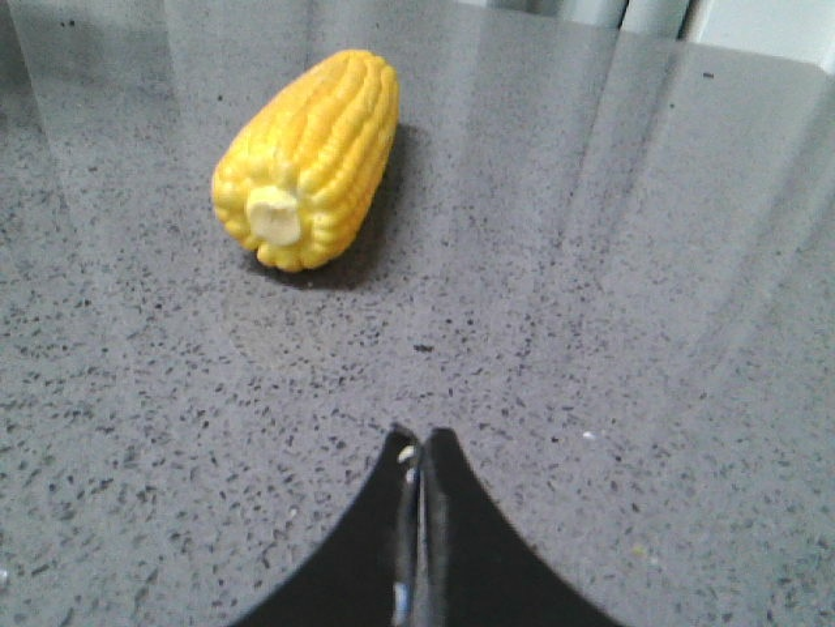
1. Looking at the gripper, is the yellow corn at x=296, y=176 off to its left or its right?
left
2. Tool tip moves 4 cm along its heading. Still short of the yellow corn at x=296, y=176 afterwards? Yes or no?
Yes.
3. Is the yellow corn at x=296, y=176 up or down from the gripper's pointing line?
Up.
